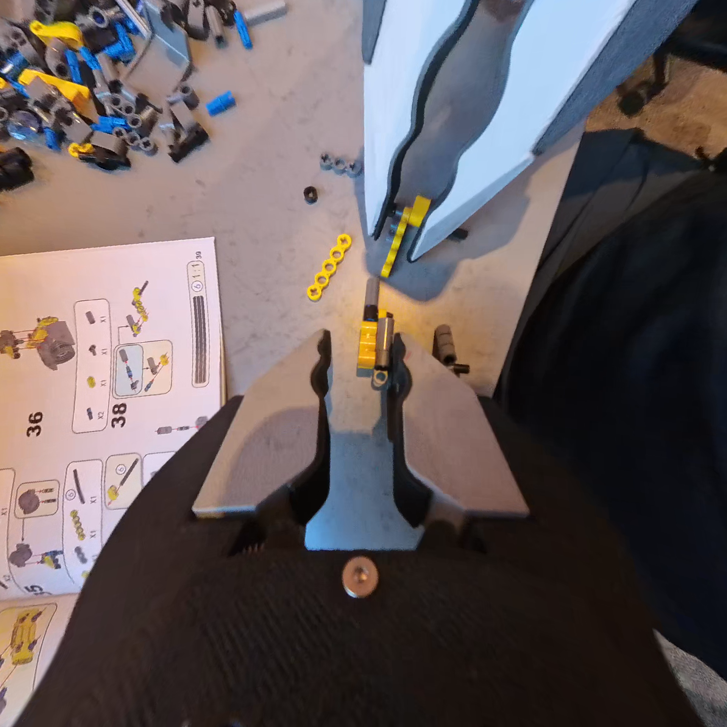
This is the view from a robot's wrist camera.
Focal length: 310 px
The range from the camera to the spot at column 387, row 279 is 16.9 cm.
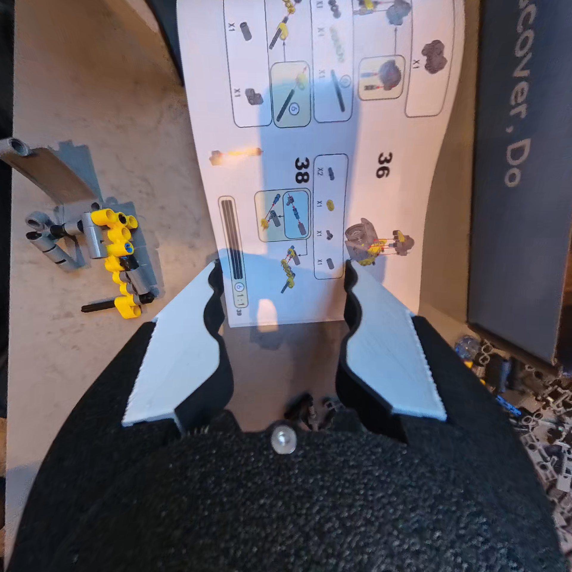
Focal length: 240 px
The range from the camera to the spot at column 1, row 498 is 25.2 cm.
